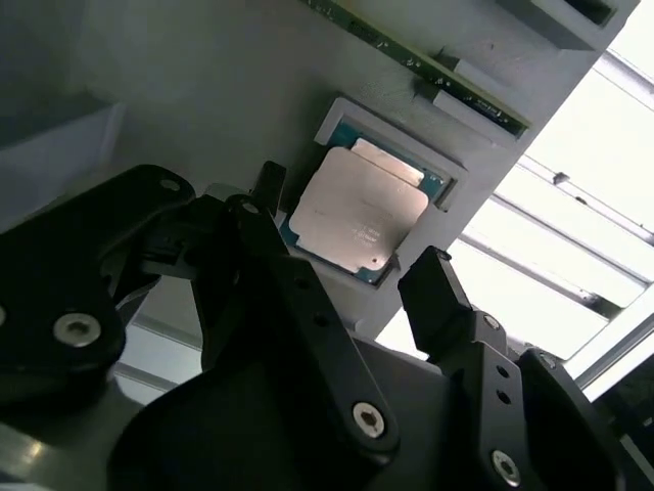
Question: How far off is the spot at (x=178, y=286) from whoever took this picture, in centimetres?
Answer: 18.8 cm

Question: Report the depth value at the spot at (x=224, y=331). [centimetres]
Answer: 9.5 cm

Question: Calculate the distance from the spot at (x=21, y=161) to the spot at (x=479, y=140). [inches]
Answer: 5.8 in

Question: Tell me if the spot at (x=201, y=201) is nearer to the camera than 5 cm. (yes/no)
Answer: no

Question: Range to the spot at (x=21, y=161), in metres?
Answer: 0.107 m

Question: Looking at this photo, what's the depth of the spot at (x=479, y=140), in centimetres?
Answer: 15.3 cm

